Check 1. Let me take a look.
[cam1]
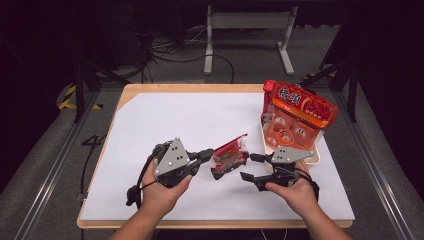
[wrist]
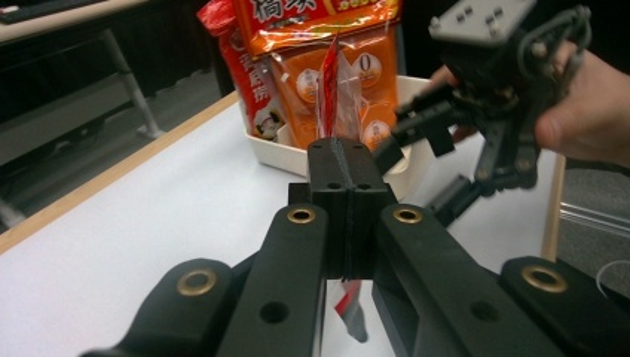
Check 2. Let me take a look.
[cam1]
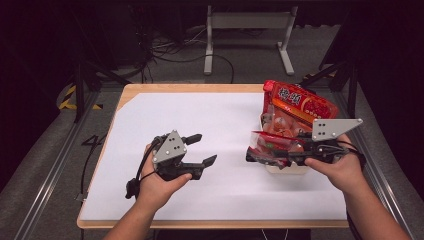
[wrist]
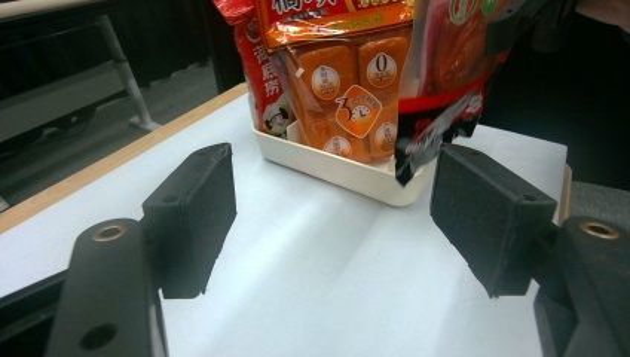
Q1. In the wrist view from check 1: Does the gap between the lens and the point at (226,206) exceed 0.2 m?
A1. yes

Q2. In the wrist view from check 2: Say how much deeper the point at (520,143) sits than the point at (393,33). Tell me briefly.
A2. Roughly 0.093 m farther from the camera.

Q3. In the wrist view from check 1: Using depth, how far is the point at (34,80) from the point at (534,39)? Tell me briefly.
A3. I'd say 2.187 m.

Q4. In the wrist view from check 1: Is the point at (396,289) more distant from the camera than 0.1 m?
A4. no

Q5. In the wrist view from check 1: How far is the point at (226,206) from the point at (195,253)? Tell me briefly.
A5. Just about 0.073 m.

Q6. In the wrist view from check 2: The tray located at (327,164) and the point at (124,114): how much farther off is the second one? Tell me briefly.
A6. Around 1.614 m, I think.

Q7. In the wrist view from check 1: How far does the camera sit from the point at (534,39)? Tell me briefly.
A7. Around 0.190 m.

